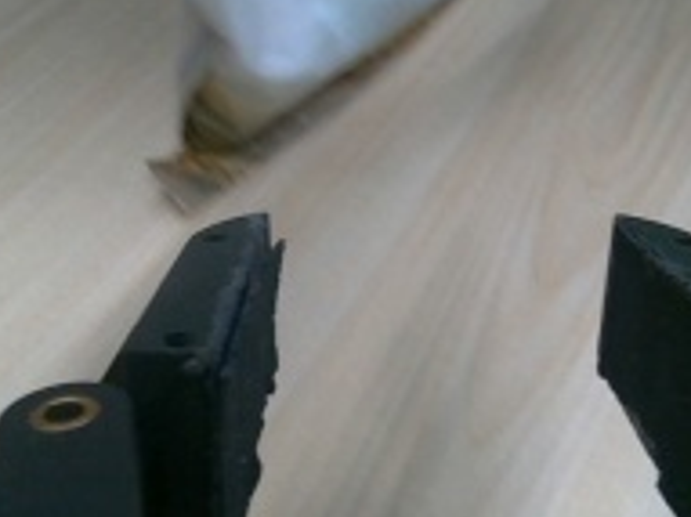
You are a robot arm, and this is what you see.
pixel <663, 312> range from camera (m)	0.088
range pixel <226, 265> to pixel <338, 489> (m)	0.082
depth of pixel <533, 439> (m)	0.167
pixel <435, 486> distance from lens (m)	0.160
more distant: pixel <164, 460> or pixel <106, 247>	pixel <106, 247>
